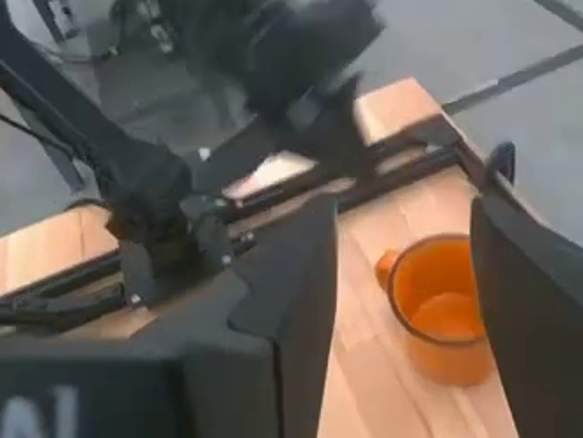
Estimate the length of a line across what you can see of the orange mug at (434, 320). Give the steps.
Actual size ~ 13.2 cm
Edges: (419, 241), (447, 383)
Size in the image = sqrt((447 - 419)**2 + (383 - 241)**2) = 145 px
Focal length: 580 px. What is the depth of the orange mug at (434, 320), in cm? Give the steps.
Distance from the camera = focal length * actual size / size in the image = 580 * 13.2 / 145 = 52.8 cm
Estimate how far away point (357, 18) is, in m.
0.35
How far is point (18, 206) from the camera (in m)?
2.20
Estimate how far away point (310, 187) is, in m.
0.75
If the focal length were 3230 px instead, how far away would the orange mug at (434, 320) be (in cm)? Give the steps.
Distance from the camera = focal length * actual size / size in the image = 3230 * 13.2 / 145 = 294.0 cm
